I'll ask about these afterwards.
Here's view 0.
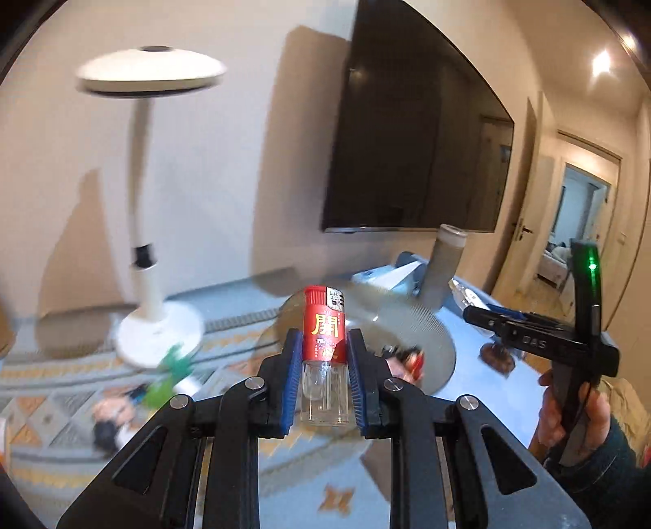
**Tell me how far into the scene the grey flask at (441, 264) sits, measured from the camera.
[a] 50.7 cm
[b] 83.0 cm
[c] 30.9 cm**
[a]

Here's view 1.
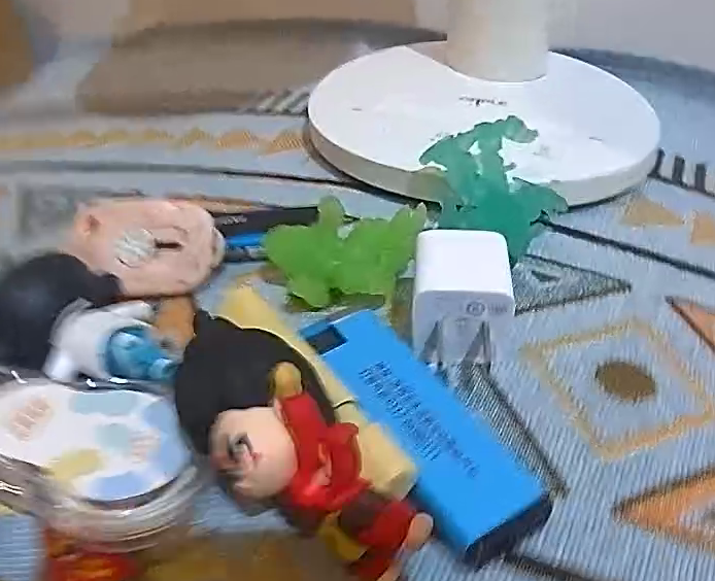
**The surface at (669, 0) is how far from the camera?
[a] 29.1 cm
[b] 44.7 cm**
[a]

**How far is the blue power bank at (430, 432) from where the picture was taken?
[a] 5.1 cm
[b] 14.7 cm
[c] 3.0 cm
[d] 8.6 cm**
[b]

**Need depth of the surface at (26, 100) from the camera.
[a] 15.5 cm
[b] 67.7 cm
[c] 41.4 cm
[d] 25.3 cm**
[c]

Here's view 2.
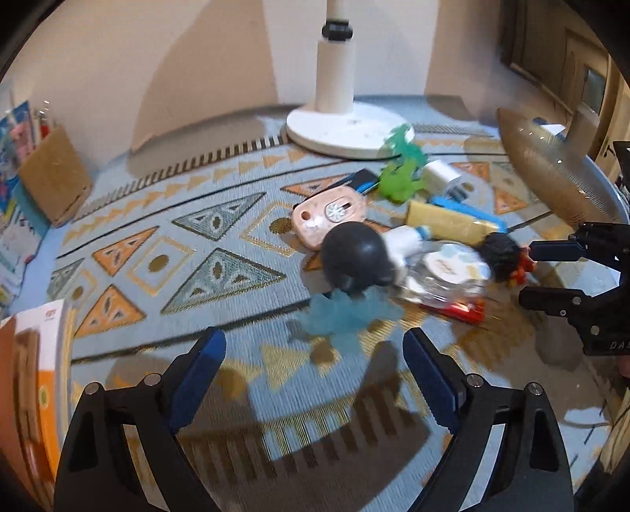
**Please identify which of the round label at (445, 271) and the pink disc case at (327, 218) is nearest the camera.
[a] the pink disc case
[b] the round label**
[b]

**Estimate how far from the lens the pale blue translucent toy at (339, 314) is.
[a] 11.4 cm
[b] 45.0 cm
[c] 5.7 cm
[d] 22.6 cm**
[a]

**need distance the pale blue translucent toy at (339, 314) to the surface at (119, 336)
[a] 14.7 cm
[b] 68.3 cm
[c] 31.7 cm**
[a]

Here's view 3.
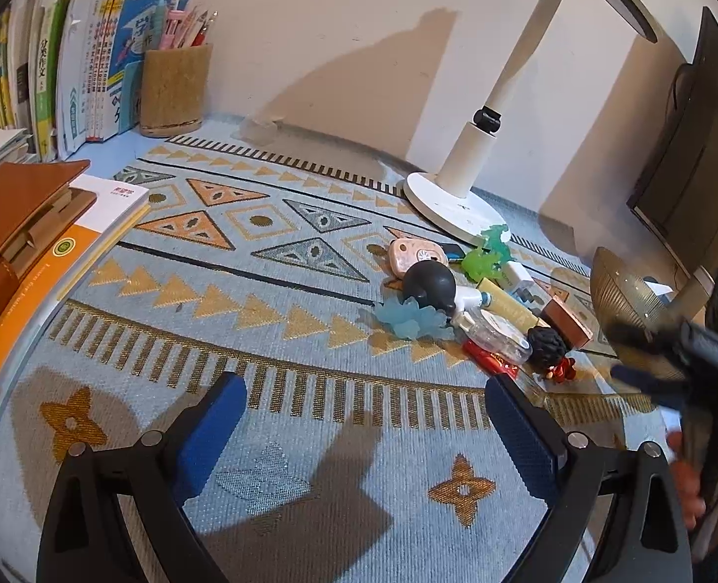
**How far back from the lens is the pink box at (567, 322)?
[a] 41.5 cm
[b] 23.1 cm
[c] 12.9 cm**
[b]

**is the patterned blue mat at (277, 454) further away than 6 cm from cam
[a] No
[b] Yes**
[b]

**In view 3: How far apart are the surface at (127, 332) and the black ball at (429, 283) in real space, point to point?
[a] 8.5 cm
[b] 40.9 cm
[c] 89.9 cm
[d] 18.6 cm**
[d]

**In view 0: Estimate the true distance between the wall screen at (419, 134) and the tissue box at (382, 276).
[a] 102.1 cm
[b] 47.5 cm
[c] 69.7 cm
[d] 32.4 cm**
[d]

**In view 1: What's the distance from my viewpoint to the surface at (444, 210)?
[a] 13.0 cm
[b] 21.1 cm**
[b]

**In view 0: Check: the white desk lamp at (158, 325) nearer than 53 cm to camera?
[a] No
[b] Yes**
[b]

